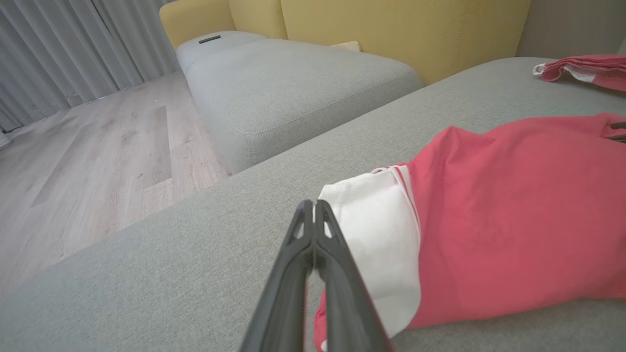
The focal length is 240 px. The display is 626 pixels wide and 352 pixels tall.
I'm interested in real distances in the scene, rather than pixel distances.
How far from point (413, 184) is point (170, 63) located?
12.065ft

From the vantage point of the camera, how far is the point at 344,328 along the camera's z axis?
0.058 metres

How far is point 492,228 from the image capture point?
17.4 cm

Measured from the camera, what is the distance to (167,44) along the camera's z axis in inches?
111.62

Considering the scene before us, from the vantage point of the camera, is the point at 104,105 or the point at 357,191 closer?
the point at 357,191

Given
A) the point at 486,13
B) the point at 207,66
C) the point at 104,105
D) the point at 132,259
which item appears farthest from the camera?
the point at 104,105

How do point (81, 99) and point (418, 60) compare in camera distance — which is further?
point (81, 99)

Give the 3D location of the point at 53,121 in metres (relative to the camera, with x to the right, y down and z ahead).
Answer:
(-2.732, -0.687, 2.363)

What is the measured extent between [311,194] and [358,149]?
101 mm

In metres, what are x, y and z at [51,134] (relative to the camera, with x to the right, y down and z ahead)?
(-2.316, -0.462, 1.994)

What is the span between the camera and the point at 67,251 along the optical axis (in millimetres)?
821

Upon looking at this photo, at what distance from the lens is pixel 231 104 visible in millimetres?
636

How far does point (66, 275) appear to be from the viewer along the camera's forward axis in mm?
258

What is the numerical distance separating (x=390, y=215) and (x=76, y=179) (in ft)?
5.636

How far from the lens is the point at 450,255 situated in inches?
6.56

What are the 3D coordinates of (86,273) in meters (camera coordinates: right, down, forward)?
(-0.250, 0.096, 0.252)

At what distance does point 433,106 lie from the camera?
373mm

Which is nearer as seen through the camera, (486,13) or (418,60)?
(486,13)

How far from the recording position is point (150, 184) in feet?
3.502

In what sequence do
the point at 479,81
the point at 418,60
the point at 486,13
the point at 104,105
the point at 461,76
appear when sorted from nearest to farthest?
the point at 479,81, the point at 461,76, the point at 486,13, the point at 418,60, the point at 104,105

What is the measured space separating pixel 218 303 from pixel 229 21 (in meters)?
2.726

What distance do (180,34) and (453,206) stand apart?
2.773 m

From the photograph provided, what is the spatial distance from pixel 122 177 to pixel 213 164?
1.643ft
